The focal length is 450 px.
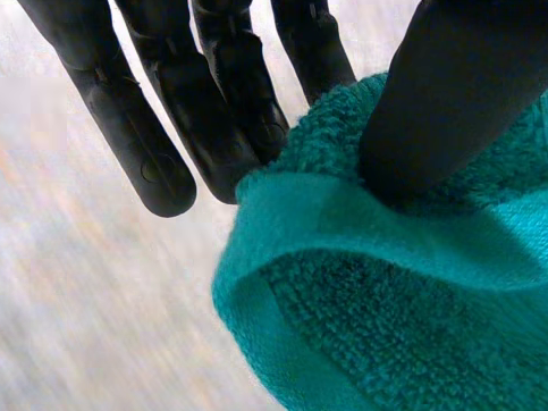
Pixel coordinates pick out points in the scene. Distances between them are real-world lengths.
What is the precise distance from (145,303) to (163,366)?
9.3cm

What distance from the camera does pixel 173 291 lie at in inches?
25.67

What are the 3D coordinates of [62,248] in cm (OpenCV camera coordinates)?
(-29.6, 6.0, 63.0)

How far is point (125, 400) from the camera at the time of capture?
2.045 ft

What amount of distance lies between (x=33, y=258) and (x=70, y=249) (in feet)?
0.162

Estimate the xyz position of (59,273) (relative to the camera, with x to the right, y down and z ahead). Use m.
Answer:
(-0.299, 0.094, 0.625)

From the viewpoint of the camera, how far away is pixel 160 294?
648mm

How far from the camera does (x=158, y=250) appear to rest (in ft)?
2.148

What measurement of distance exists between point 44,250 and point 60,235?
0.028 m

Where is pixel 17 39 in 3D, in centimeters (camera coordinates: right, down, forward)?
(-37.0, -24.0, 64.9)

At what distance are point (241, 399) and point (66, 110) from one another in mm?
492

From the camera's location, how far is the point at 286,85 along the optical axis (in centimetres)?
72.4

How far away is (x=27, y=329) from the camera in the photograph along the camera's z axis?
61.0 centimetres

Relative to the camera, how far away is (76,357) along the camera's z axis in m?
0.618

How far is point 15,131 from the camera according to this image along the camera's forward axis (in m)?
0.634

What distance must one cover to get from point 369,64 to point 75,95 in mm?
471

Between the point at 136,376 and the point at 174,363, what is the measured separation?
0.053 meters

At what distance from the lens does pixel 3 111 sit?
634 millimetres
